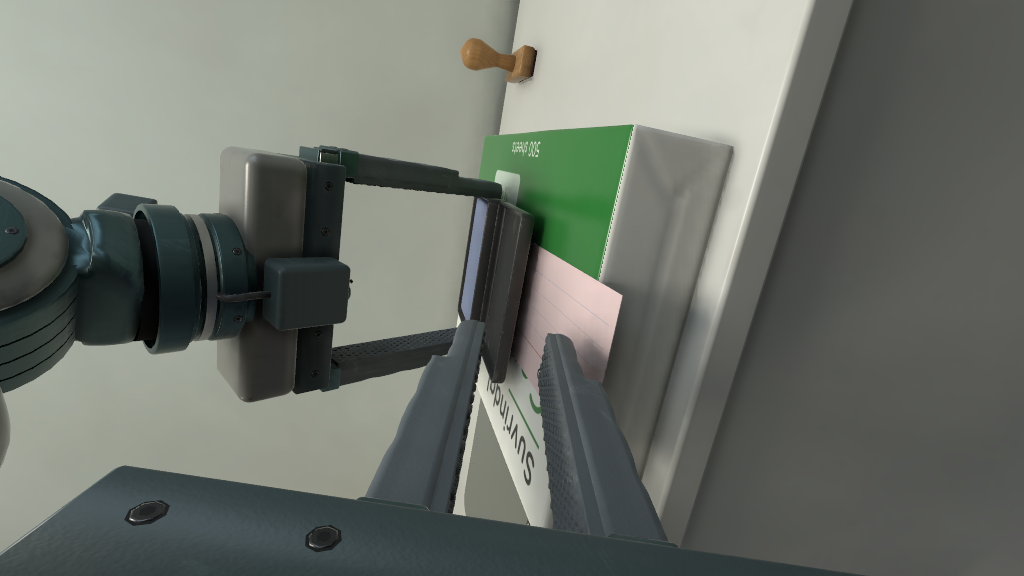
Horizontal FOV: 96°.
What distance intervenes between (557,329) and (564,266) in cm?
3.3

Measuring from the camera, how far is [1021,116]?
9.25 inches

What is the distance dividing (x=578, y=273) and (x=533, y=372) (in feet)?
0.245

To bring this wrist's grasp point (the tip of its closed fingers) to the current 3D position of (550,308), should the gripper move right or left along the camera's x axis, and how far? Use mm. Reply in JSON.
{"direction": "right", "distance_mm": 21}

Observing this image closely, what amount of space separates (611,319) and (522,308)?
0.376ft

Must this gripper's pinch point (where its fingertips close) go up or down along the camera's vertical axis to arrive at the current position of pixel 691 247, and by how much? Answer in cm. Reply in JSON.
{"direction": "up", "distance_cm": 4.7}

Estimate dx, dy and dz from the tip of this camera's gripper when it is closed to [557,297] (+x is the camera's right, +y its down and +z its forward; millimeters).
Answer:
(24, -24, 40)

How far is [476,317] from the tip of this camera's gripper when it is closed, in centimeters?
15.4

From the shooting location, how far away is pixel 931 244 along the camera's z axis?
24.4 centimetres

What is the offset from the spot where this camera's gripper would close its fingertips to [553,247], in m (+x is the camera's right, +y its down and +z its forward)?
(0.023, -0.051, 0.053)

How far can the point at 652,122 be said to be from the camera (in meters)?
0.270

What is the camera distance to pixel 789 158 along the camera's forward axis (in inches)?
7.58

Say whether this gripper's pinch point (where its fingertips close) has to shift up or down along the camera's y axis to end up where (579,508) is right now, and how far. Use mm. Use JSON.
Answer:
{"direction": "down", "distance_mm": 18}

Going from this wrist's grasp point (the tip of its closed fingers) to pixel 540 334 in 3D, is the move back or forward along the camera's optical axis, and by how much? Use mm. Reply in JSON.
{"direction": "forward", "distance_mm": 58}

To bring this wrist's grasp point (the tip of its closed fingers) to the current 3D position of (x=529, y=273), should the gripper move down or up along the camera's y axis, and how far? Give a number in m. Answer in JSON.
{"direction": "up", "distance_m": 0.038}

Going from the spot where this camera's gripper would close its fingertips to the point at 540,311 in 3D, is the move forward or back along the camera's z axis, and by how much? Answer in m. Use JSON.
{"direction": "forward", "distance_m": 0.062}

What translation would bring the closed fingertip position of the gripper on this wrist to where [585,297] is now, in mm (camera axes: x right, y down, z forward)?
(34, -24, 8)

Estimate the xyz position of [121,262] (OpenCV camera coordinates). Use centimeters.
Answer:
(-15.4, -1.0, 18.3)

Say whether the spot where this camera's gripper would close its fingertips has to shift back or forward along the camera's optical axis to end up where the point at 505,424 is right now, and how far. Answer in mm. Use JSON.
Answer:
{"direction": "forward", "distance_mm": 106}

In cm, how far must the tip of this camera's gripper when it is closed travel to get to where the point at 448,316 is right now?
49.9
